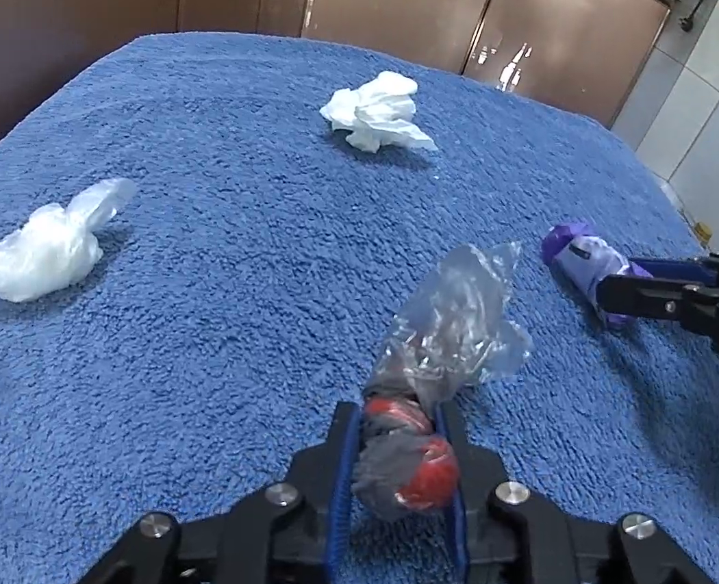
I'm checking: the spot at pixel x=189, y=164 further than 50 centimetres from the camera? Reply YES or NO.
NO

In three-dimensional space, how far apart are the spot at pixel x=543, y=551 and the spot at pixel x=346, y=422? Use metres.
Around 0.061 metres, point to point.

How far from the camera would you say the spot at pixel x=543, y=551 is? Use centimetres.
Its depth is about 5.4 centimetres.

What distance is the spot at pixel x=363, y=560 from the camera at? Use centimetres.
Looks like 11.3 centimetres.

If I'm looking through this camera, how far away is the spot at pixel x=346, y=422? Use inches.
Approximately 4.1 inches.

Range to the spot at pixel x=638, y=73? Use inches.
33.0 inches, roughly.

